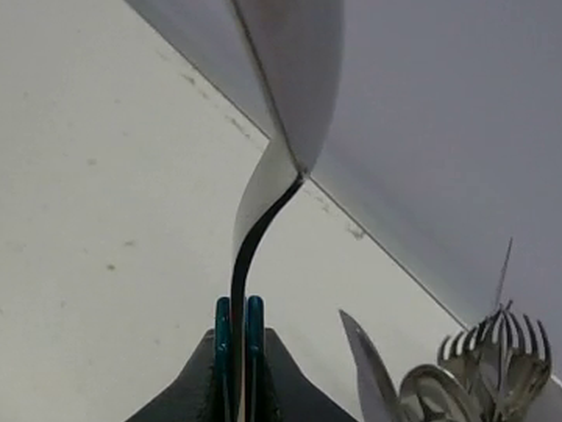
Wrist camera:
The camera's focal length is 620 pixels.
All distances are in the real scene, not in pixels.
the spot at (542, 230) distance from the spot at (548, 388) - 0.176 meters
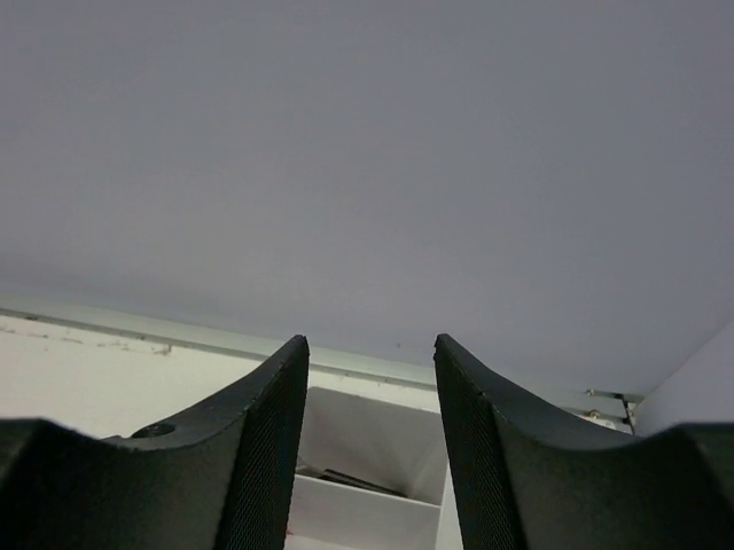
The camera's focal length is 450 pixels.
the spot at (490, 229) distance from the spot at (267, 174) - 0.176 meters
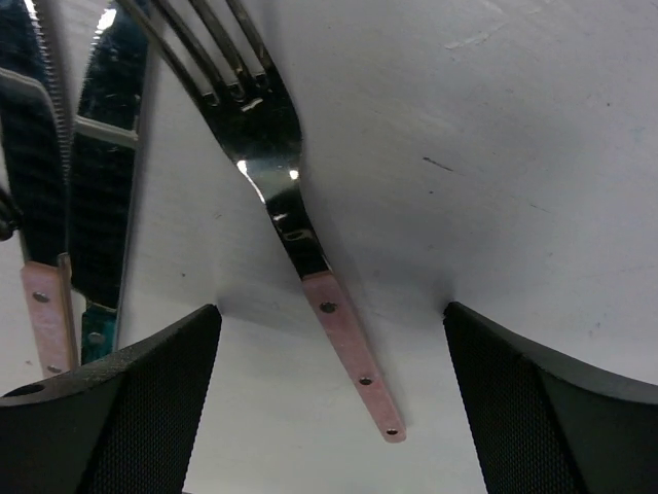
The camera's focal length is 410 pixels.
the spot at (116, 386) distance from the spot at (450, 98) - 0.099 meters
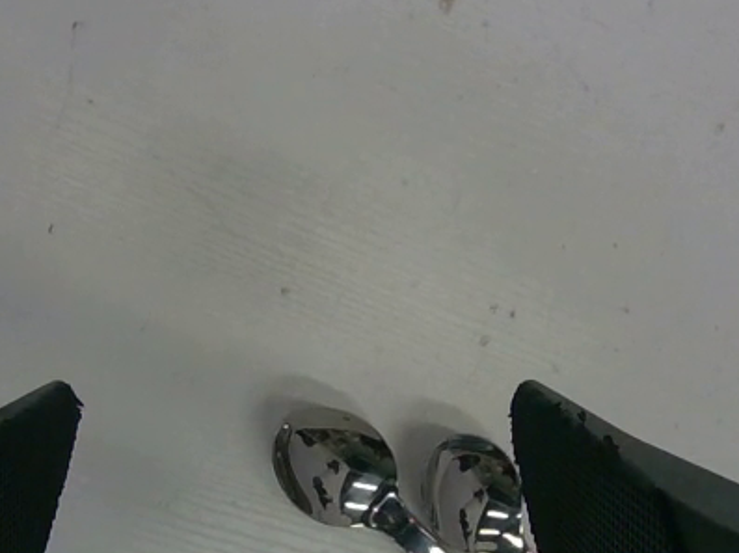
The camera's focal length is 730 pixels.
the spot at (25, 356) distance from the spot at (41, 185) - 0.063 meters
